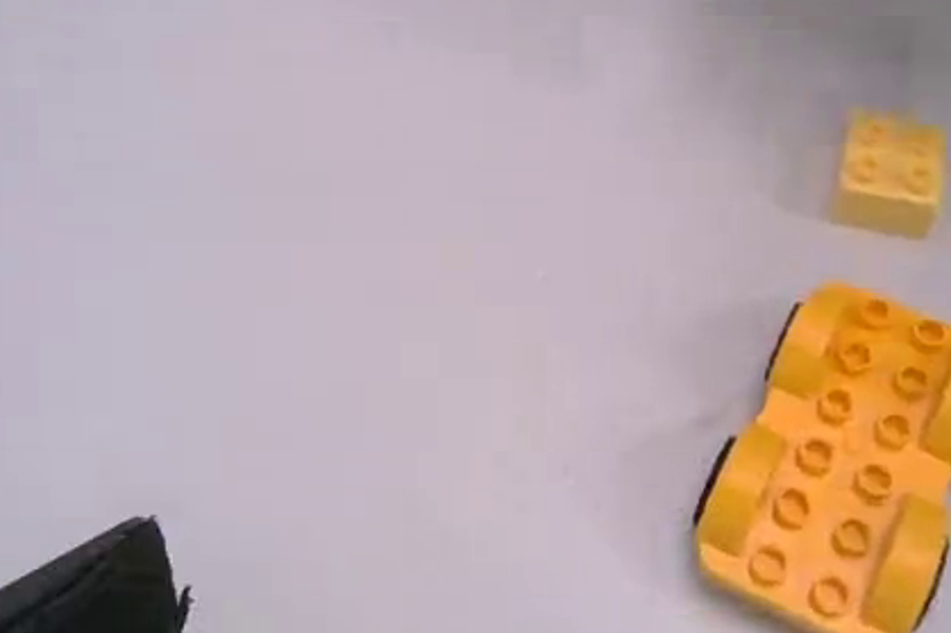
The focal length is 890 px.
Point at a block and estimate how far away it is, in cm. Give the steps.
Location: (893, 175)
Edges: (882, 230), (900, 116)
Apparent span = √((900 - 882)² + (230 - 116)²) = 115 px
Physical span ≈ 4.0 cm
Distance = focal length · physical span / apparent span = 890 · 4.0 / 115 = 31.0 cm
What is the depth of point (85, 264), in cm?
30.8
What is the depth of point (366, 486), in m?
0.257
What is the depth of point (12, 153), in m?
0.341
